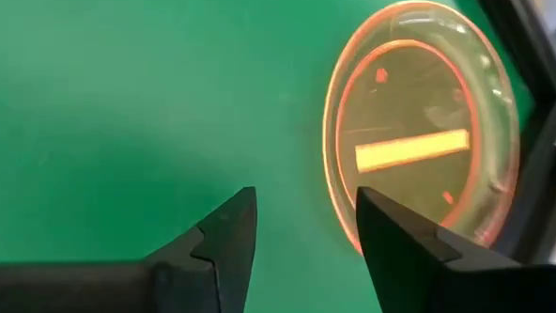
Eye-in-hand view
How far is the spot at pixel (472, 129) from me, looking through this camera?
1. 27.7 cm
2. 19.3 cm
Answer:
2
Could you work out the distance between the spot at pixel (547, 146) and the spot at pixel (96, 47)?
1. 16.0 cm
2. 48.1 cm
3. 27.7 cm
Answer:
3
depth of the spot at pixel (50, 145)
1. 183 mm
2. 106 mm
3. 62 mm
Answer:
2
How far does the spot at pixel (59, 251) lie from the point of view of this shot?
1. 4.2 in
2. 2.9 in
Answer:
1
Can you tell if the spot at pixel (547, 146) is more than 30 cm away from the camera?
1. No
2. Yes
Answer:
1
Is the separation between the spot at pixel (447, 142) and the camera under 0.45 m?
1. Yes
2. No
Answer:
1
